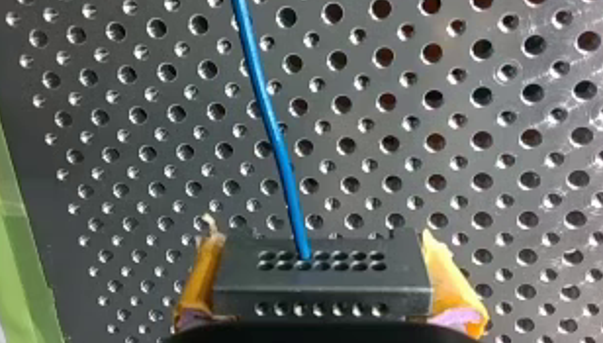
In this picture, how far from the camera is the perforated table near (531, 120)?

I'd say 25.0 cm.

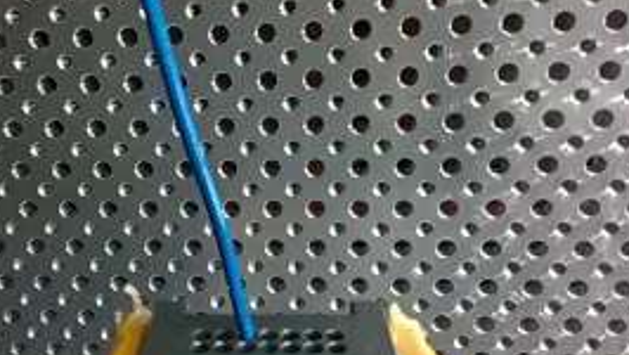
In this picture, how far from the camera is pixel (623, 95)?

I'd say 31.1 cm.

